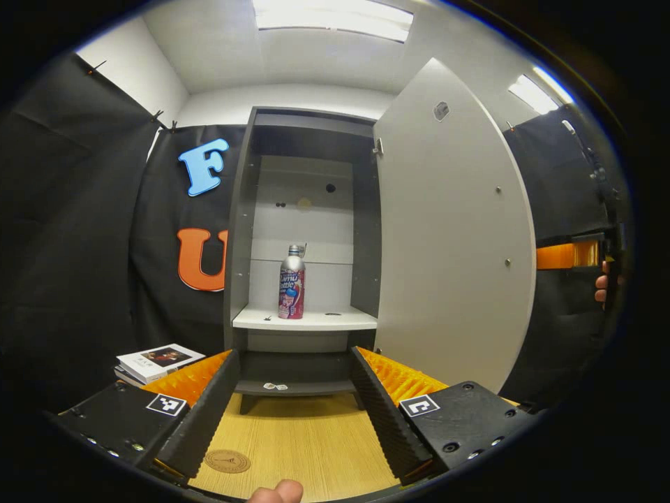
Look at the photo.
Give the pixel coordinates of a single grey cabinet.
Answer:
[303, 230]
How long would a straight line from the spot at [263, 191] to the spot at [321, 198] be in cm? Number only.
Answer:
20.0
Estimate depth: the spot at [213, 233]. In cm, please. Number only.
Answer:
79.8
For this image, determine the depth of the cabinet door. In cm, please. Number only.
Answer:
30.0
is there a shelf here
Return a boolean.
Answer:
true
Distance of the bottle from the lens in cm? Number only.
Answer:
49.4
